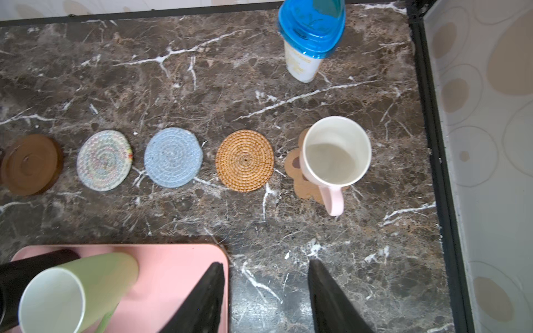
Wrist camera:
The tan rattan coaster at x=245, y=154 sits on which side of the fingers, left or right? Left, judging by the image.
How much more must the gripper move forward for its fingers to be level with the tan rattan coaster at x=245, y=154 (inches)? About 9.8 inches along the axis.
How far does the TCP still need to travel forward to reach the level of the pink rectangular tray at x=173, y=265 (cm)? 15.0 centimetres from the fingertips.
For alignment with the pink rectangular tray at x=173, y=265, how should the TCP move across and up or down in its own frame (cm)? In the tool frame, pointing the fingers straight at the pink rectangular tray at x=173, y=265 calls for a shift of 15.9 centimetres to the left and 19.6 centimetres down.
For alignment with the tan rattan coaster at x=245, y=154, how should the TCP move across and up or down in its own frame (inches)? In the end effector's frame, pointing the fingers straight at the tan rattan coaster at x=245, y=154 calls for a shift of 1.5 inches to the left and 1.8 inches down.
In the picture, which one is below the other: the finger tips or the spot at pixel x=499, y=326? In the picture, the spot at pixel x=499, y=326 is below the finger tips.
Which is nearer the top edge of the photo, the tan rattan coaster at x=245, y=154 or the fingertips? The tan rattan coaster at x=245, y=154 is closer to the top edge than the fingertips.
